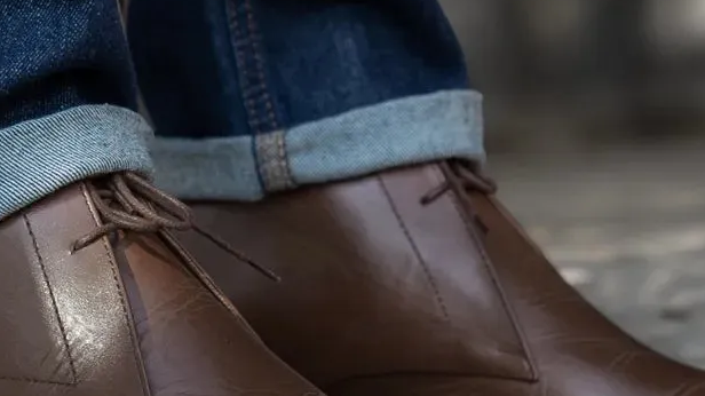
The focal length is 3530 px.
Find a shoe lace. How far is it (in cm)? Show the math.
Location: (156, 223)
Endpoints: (89, 189), (275, 283)
Span in pixels = sqrt((275 - 89)^2 + (283 - 189)^2) = 208 px
Real span: about 7.0 cm
Distance from the camera = focal length * real span / span in pixels = 3530 * 7.0 / 208 = 118.8 cm
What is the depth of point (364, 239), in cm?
128.0
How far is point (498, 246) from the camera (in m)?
1.30
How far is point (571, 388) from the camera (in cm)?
126.6
